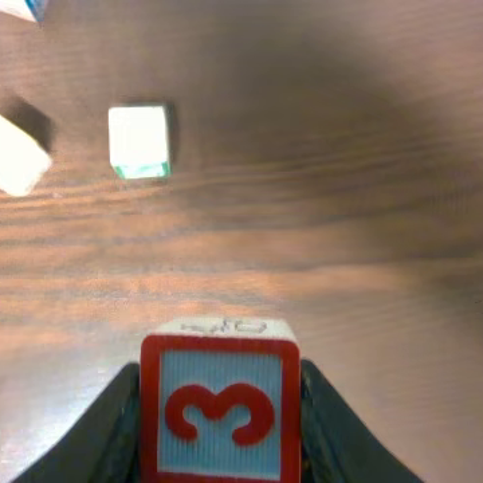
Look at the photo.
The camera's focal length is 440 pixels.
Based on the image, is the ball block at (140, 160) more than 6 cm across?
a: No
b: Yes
a
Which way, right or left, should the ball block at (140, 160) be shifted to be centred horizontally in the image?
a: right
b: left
a
